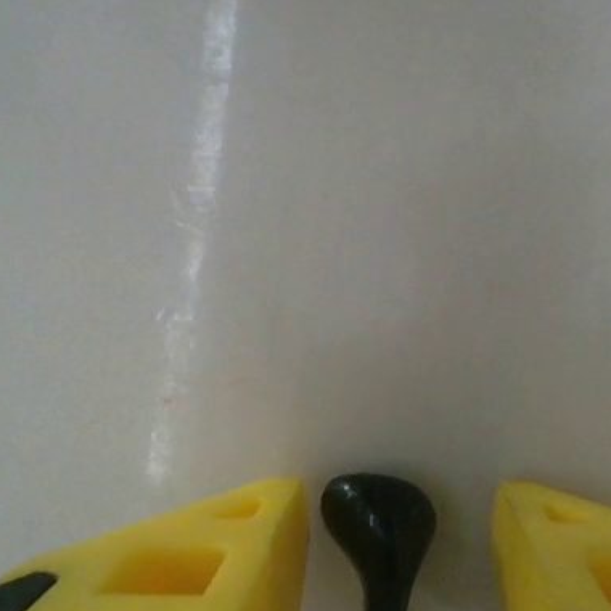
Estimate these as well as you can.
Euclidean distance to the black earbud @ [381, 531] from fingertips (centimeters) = 1.0
